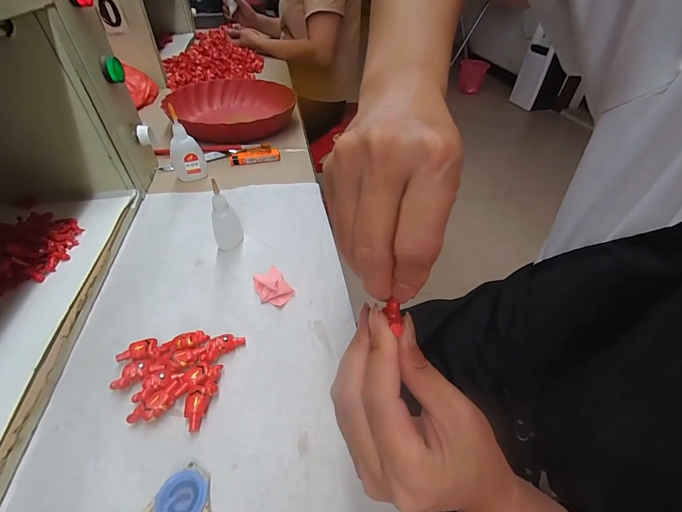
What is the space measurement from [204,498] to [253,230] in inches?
10.81

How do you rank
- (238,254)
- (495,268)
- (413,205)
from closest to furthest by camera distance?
(413,205), (238,254), (495,268)

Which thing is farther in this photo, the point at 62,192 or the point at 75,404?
the point at 62,192

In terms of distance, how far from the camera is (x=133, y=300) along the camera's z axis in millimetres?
313

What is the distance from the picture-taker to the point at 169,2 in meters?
1.005

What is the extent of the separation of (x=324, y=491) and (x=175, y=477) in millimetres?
98

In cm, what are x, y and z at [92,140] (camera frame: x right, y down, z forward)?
(-29.4, -13.6, 37.5)

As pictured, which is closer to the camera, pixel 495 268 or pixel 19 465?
pixel 19 465

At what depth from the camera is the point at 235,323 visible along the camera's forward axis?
0.301 metres

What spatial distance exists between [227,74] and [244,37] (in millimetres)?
284

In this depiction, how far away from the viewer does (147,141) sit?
44.4 cm

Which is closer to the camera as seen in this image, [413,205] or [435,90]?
[413,205]

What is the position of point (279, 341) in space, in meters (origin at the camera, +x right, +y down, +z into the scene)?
(-0.057, 0.078, 0.291)

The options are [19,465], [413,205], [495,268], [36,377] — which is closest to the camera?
[413,205]

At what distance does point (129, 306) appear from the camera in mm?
308

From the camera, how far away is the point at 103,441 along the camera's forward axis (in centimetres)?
22.9

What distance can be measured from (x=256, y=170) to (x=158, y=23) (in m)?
0.957

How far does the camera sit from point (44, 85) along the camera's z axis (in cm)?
32.7

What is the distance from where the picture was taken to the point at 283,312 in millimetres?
315

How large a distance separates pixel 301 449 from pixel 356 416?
4.32 inches

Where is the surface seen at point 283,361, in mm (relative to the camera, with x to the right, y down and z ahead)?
(-50, 92, 276)

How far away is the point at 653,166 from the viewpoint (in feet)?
0.564

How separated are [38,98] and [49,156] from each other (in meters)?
0.068
